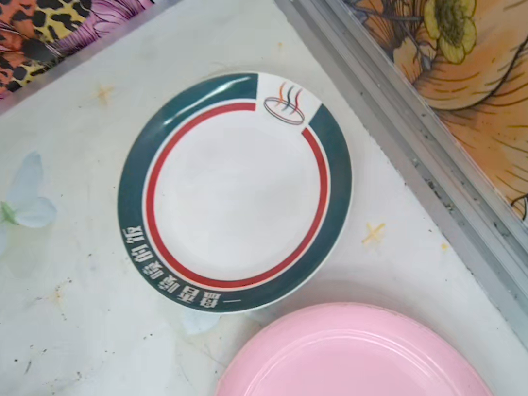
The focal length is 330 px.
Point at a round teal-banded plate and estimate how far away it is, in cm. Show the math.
Pixel: (235, 185)
Opposite edges: (179, 302), (290, 81)
Size in the image = √((290 − 179)² + (302 − 81)²) = 247 px
Physical size ≈ 20.3 cm
Depth = focal length × physical size ÷ size in the image = 330 × 20.3 ÷ 247 = 27.1 cm
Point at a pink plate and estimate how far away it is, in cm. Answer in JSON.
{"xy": [330, 388], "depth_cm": 24.5}
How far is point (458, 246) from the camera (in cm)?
25.9
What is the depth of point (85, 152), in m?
0.33
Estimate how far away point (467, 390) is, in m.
0.22
